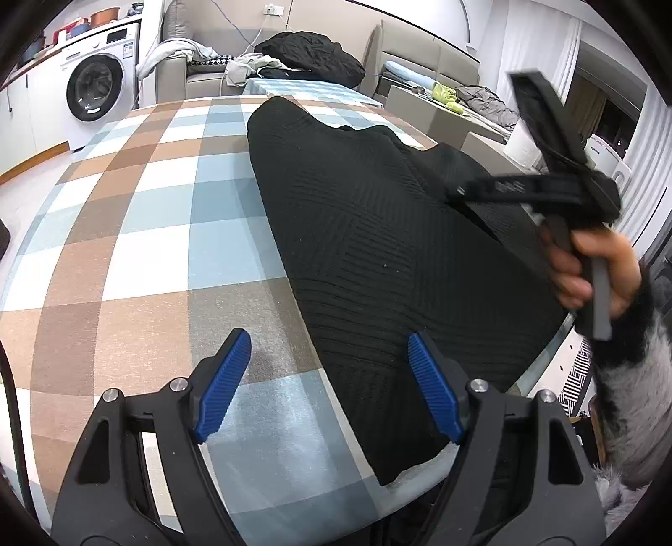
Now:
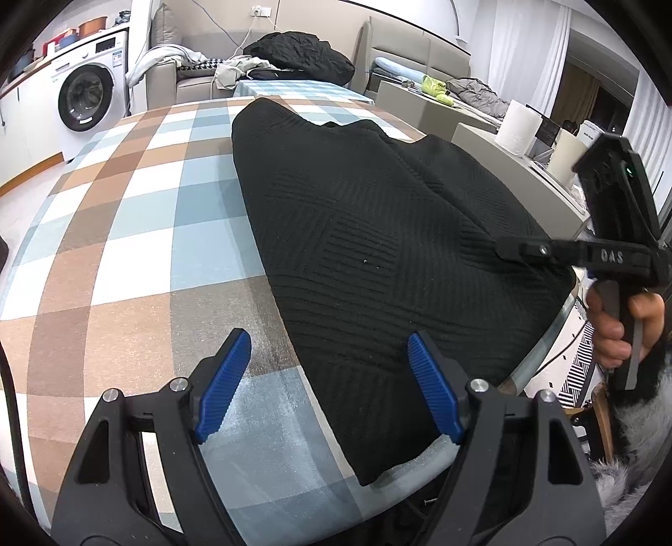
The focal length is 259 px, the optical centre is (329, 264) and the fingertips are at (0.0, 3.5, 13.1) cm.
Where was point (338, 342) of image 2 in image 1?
[360, 346]
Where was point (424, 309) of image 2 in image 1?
[438, 317]
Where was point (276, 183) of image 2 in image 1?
[296, 185]
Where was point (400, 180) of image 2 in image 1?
[415, 188]
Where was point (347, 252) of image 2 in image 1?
[367, 256]
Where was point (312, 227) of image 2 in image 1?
[333, 230]
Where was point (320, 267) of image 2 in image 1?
[341, 271]
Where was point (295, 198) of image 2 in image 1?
[315, 200]
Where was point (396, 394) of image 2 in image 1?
[413, 398]
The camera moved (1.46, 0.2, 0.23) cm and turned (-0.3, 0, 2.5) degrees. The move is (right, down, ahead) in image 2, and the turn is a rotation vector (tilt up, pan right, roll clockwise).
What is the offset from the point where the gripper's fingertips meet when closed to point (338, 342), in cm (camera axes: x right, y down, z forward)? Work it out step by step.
In image 1: (360, 346)
Lens distortion: too large to triangulate
Estimated depth: about 14.8 cm
Right of the camera = (x - centre x) * depth / focal length = (338 - 329) * 14.8 / 259 = 0.5 cm
Down from the camera = (y - centre y) * depth / focal length = (342 - 264) * 14.8 / 259 = 4.5 cm
From the fingertips = (right, down, depth) - fingertips = (0.5, 4.5, 14.8) - (0.0, 3.5, 13.1) = (0.5, 1.0, 1.7) cm
Would the fingertips close on that exact spot? maybe
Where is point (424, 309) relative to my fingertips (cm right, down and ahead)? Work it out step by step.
In image 1: (438, 317)
Lens distortion: too large to triangulate
Estimated depth: about 17.0 cm
Right of the camera: about 6.6 cm
Down from the camera: about 3.1 cm
From the fingertips = (right, down, depth) - fingertips = (6.6, 3.1, 17.0) - (0.0, 3.5, 13.1) = (6.6, -0.4, 3.9) cm
Would the fingertips close on that exact spot? no
